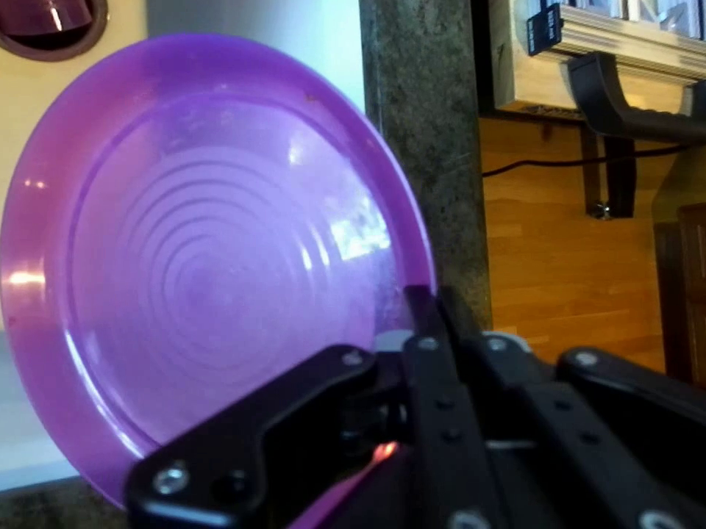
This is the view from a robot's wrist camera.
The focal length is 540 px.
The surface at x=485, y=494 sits 0.074 metres from the camera.
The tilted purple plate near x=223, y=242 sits 0.194 metres from the camera.
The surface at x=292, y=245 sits 0.193 metres from the camera.
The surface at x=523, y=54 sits 0.556 metres from the camera.
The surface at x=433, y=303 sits 0.156 metres from the camera.
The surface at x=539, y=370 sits 0.120 metres from the camera.
